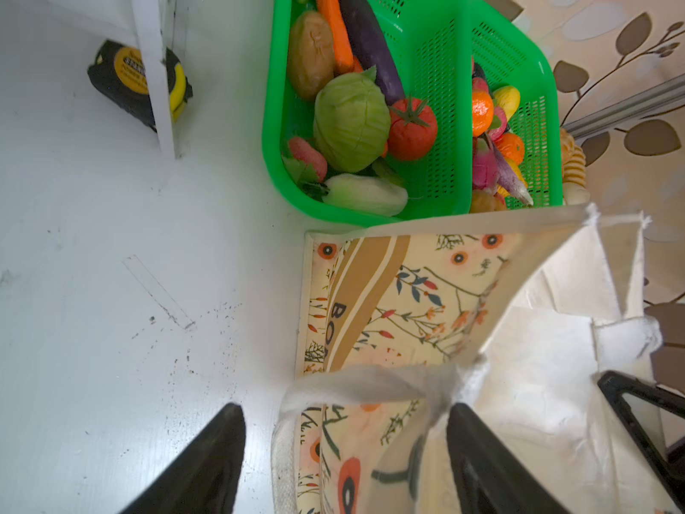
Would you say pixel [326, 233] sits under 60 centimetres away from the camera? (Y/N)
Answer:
Y.
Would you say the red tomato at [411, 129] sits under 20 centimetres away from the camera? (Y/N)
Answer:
N.
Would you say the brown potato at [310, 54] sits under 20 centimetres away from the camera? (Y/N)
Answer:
N.
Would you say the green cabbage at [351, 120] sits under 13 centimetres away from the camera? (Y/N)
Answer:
N.
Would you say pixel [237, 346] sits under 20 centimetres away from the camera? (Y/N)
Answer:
N.
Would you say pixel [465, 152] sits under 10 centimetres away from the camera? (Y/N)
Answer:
N.
